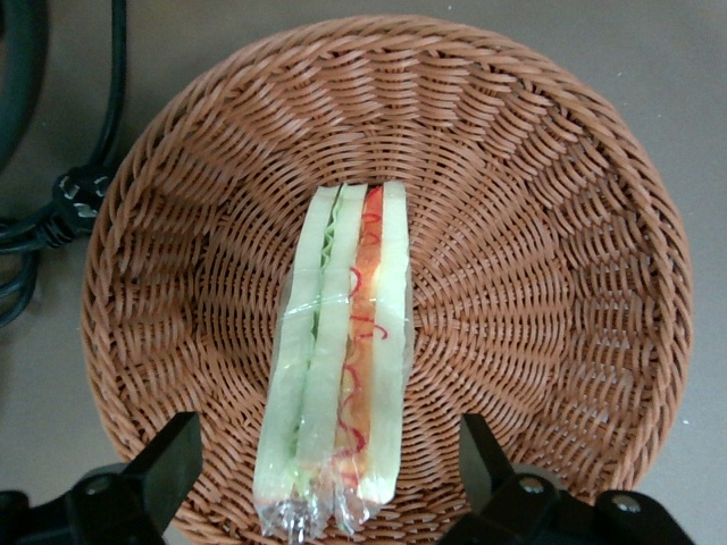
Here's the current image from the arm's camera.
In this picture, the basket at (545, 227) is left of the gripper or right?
right
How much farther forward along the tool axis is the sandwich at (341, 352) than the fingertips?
0.8 cm
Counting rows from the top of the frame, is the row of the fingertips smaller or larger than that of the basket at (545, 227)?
larger
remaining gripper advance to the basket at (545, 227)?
9.5 cm
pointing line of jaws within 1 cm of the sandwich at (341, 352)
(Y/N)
N
